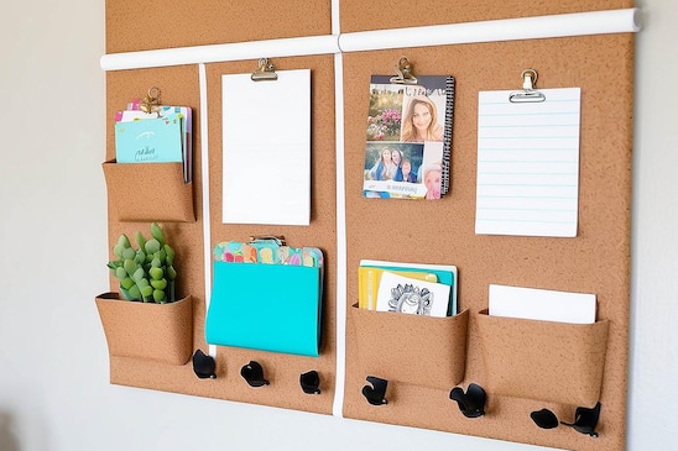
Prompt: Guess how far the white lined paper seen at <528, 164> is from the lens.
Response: 158 centimetres

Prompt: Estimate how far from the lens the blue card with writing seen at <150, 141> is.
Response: 183 centimetres

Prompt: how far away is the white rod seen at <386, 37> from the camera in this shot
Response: 165 centimetres

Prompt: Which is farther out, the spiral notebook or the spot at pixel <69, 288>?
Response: the spot at pixel <69, 288>

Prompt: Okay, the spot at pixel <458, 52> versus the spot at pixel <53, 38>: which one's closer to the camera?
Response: the spot at pixel <458, 52>

